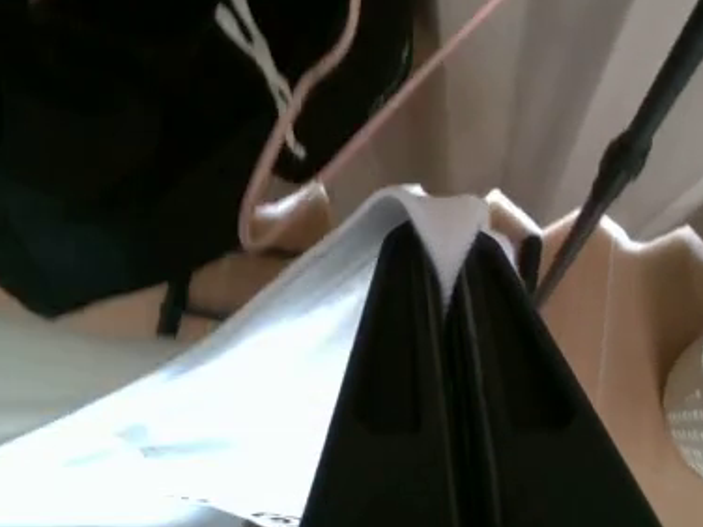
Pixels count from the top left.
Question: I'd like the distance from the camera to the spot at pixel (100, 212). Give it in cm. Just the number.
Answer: 54.0

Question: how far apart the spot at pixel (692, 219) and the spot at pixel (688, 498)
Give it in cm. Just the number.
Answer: 56.2

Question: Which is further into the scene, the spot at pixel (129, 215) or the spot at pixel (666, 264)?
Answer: spot at pixel (666, 264)

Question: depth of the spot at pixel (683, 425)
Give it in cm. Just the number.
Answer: 105.7

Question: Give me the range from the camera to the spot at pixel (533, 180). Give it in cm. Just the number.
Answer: 112.8

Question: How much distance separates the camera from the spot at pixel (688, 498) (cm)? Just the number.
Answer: 116.4

